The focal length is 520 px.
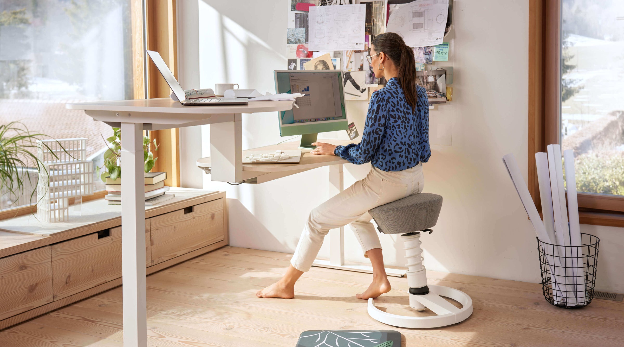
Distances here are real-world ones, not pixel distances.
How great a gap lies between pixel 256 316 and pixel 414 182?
2.97ft

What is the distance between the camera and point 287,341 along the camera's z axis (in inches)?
80.7

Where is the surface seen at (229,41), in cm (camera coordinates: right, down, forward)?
(-51, -82, 325)

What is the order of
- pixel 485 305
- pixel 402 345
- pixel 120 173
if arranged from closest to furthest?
pixel 402 345, pixel 485 305, pixel 120 173

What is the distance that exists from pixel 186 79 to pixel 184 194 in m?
0.77

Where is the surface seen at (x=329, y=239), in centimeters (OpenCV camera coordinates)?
(10, 39, 307)

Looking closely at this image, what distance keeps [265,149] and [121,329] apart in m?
1.05

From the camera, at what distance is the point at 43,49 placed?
8.88 feet

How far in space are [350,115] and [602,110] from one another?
1264 mm

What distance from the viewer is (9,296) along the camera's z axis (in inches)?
83.7

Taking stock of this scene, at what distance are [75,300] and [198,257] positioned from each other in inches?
33.4

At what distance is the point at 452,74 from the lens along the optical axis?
8.86ft

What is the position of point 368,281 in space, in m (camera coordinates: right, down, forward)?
(0.30, 0.56, 2.73)

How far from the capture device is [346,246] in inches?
121

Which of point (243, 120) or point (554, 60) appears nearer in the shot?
point (554, 60)

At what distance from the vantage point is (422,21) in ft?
8.85

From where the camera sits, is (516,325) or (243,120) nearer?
(516,325)

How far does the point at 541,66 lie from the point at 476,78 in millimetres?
321

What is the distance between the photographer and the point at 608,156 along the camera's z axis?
2527 millimetres

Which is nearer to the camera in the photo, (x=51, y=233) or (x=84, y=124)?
(x=51, y=233)

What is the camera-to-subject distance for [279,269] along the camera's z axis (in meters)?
2.93

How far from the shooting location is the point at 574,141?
2.59m

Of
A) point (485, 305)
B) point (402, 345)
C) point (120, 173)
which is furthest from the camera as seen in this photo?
point (120, 173)
